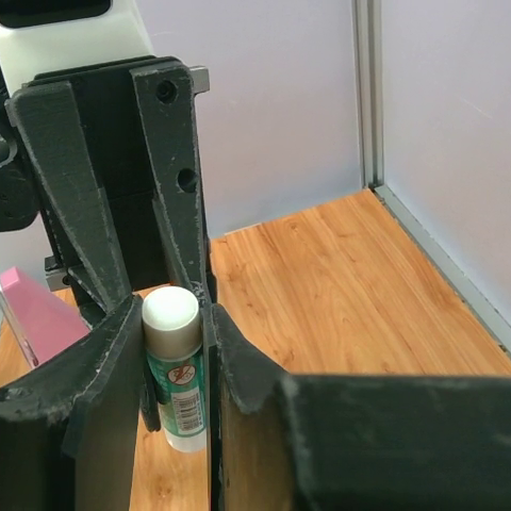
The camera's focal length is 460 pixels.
Q1. State the distance between the gripper fingertips and the glue stick. Answer in m.
A1. 0.020 m

Q2. how far from the small white cap at [169, 303] are the gripper tips right now
Answer in m.
A2. 0.015 m

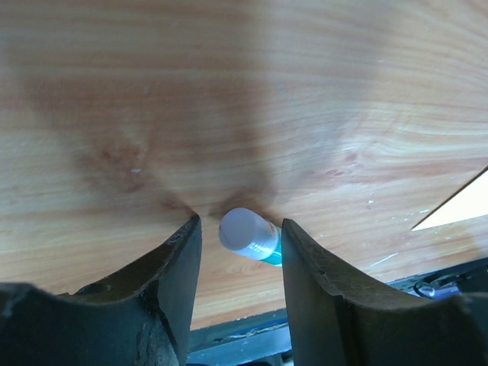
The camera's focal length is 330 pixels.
Q3. State the distance between the gripper fingertips and the white cap. Answer in m.
A3. 0.007 m

